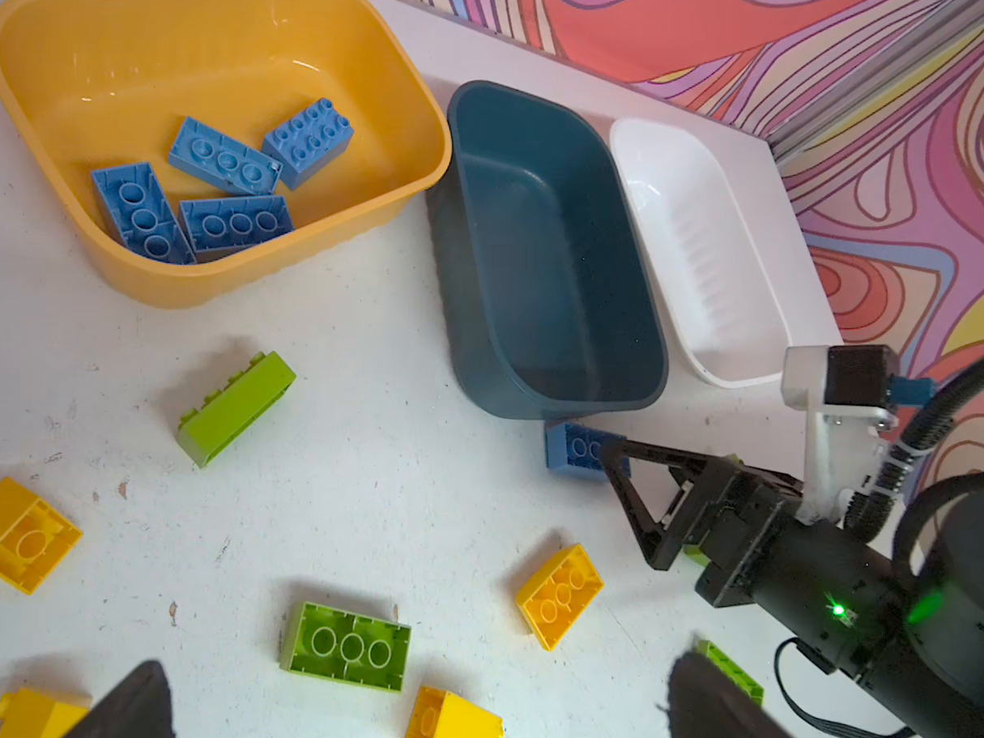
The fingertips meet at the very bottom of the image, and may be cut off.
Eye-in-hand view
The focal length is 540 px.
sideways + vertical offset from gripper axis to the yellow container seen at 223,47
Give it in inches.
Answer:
In the gripper's own frame, pointing the fingers straight at the yellow container seen at 223,47 calls for a shift of 5 inches to the left and 4 inches up.
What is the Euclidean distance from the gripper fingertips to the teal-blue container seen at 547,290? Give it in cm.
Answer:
41 centimeters from the fingertips.
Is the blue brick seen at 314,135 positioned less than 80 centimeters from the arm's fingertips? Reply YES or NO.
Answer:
YES
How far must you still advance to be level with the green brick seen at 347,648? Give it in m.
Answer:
Close to 0.14 meters.
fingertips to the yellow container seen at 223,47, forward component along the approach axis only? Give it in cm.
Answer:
The yellow container seen at 223,47 is 36 centimeters ahead.
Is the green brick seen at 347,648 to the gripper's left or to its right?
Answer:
That's left.
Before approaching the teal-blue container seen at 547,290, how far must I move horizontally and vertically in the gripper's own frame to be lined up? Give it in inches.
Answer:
The gripper should go 5 inches to the right and 2 inches down.
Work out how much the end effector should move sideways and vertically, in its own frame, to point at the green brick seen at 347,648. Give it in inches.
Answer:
To center the green brick seen at 347,648 on the tool axis, the gripper moves 1 inch to the left and 6 inches down.
